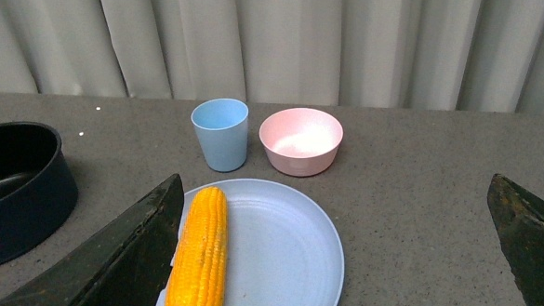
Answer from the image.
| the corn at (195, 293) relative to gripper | 9.6 centimetres to the left, 23.1 centimetres down, 11.4 centimetres forward. |
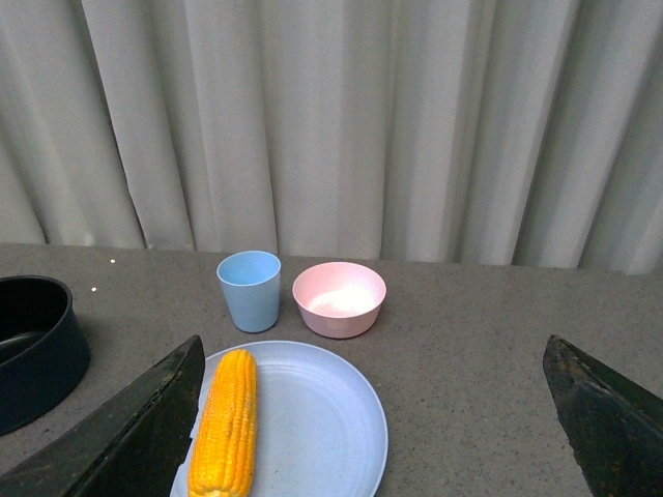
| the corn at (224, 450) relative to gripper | 9.4 centimetres to the left, 23.0 centimetres down, 12.8 centimetres forward. |
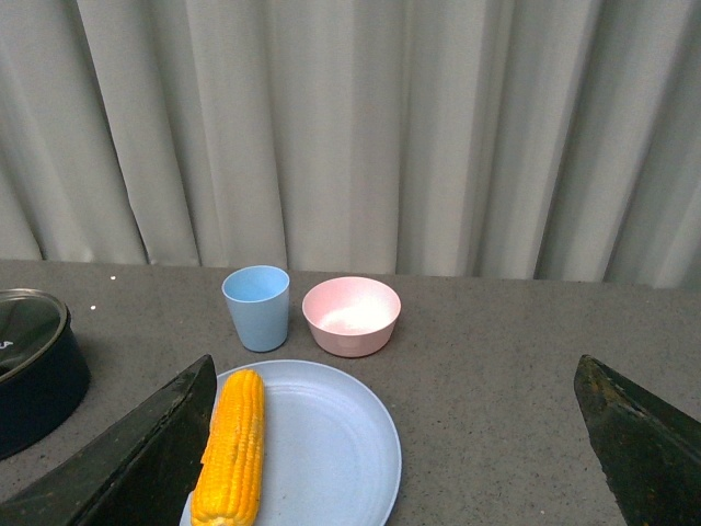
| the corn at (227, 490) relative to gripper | 10.0 centimetres to the left, 23.3 centimetres down, 11.9 centimetres forward. |
